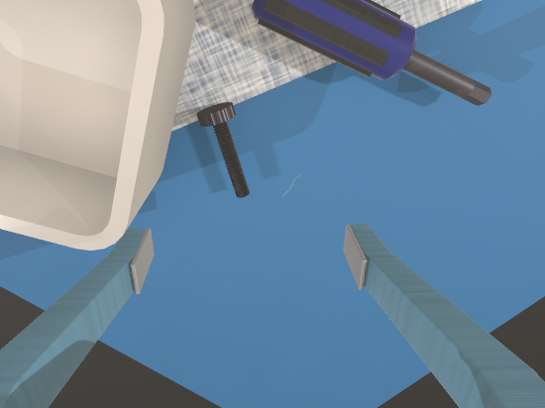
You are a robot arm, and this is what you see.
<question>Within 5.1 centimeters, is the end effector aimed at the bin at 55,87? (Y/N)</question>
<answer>N</answer>
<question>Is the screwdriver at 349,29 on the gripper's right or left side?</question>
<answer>Right!</answer>
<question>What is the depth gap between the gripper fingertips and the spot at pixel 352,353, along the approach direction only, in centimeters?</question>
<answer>Still 7.9 centimeters.</answer>
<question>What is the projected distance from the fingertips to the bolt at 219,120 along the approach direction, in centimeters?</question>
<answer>About 6.2 centimeters.</answer>
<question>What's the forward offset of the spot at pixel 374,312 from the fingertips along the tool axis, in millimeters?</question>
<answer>Close to 78 millimeters.</answer>
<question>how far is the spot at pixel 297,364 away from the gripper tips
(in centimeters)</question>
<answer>18.7 centimeters.</answer>
